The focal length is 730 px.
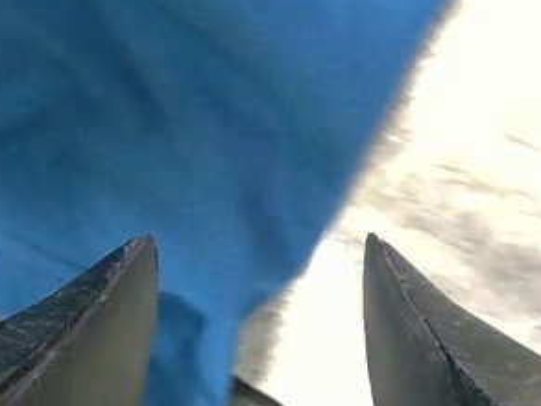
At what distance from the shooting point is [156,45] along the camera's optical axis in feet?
0.63

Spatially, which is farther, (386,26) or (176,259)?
(176,259)

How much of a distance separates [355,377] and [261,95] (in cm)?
9.1

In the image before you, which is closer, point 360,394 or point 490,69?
point 490,69

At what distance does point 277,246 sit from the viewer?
0.21 metres

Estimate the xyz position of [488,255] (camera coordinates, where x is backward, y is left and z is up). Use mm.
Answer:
(-191, -57, -14)

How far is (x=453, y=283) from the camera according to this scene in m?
0.20

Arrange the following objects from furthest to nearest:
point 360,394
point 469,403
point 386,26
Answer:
1. point 360,394
2. point 386,26
3. point 469,403

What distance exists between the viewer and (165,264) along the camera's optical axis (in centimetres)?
21.8

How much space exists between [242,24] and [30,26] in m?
0.07

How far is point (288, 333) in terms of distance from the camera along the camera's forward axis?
22.5 centimetres

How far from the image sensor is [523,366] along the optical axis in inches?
3.27

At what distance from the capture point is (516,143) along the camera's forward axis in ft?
0.59

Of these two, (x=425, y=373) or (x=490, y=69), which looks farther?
(x=490, y=69)

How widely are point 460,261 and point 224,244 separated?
0.216ft

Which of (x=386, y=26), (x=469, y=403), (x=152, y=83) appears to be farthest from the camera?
(x=152, y=83)

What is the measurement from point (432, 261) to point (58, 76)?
0.392ft

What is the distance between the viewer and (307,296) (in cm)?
21.8

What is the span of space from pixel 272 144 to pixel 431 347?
11.0 centimetres

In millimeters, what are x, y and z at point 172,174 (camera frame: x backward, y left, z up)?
(-209, 28, 8)

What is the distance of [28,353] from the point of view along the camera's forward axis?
0.09 metres

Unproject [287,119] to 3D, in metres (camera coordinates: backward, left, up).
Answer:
(-0.186, -0.004, 0.022)

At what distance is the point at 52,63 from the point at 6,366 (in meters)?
0.14
